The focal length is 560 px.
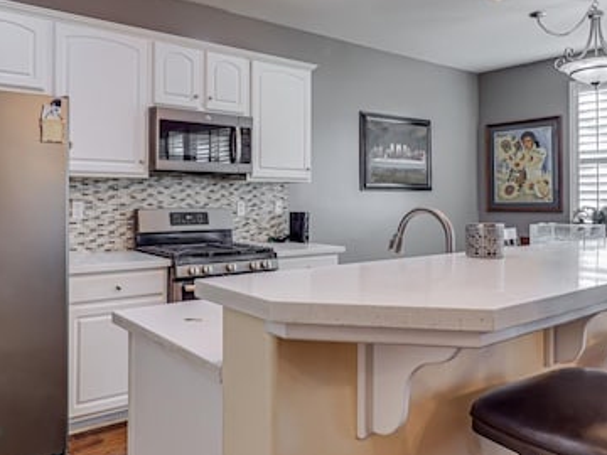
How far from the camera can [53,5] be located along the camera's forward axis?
3179 mm

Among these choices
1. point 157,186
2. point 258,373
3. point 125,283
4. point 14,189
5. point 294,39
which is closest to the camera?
point 258,373

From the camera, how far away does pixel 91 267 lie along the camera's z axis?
2.82m

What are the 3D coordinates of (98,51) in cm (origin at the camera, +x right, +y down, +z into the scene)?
(-116, -100, 307)

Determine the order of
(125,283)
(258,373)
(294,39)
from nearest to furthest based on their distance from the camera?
(258,373), (125,283), (294,39)

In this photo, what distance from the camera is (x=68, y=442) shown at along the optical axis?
2647 mm

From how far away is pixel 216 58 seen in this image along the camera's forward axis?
355cm

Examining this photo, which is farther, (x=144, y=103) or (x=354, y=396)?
(x=144, y=103)

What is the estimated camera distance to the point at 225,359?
111cm

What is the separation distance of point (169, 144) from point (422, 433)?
2479 mm

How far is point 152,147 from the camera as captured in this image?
3298mm

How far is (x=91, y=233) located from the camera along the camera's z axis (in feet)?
11.1

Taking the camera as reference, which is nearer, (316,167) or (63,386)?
(63,386)

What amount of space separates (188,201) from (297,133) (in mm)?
935

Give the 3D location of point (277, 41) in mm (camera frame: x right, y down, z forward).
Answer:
(-209, -1469, 4306)

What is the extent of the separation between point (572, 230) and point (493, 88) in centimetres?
358

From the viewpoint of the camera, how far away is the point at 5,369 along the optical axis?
2.39m

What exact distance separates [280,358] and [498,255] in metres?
0.92

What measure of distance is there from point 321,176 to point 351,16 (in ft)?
4.21

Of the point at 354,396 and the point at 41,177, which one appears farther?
the point at 41,177

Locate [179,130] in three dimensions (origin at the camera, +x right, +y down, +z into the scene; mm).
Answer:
(-767, -601, 3392)

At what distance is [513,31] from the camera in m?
4.44

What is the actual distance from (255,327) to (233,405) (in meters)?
0.18
